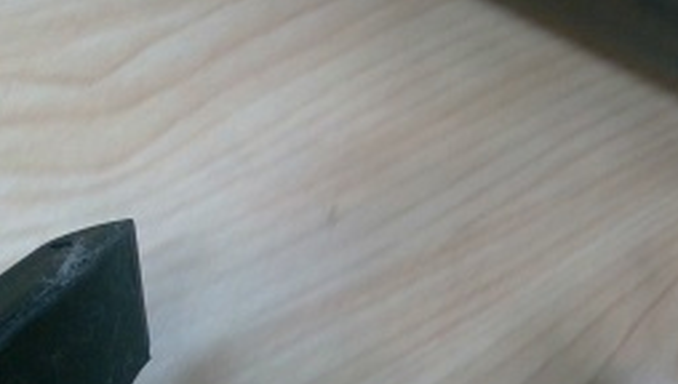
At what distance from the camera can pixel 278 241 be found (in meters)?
0.121

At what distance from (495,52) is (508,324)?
0.072 m

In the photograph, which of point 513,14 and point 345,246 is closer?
point 345,246

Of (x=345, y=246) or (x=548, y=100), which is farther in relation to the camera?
(x=548, y=100)

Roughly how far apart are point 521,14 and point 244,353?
113 millimetres

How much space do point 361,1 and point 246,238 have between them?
74mm

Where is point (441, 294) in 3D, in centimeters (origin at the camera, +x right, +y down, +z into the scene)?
(2.1, 2.1, 11.5)

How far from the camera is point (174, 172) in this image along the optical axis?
12.9cm

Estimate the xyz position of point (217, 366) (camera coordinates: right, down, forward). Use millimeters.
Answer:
(-23, 33, 108)

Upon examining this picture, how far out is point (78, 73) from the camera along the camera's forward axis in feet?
0.468

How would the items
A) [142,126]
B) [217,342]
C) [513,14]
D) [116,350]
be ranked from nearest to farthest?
[116,350] < [217,342] < [142,126] < [513,14]

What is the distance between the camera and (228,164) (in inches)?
5.13

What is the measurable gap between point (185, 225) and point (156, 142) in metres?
0.022

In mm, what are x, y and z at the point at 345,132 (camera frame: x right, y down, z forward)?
(2, -14, 135)

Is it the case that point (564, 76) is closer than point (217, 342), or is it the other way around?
point (217, 342)

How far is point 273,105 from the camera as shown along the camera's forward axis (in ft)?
0.455

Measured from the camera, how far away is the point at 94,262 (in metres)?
0.074

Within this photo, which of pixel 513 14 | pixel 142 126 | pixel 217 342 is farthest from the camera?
pixel 513 14

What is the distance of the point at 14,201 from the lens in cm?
12.5

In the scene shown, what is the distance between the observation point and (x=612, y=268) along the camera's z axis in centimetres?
11.8

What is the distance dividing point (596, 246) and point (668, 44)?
0.065 m

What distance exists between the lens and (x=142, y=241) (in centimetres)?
12.1

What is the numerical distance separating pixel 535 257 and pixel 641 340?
0.086 feet
